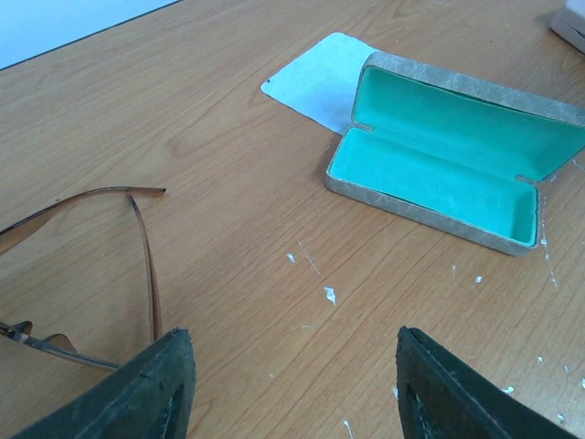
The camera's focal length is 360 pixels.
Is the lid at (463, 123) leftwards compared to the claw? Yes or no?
No.
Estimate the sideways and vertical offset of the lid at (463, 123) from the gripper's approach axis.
It's 0.128 m right and 0.026 m up in the gripper's frame.
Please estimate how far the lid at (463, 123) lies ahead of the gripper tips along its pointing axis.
Estimated 0.203 m.
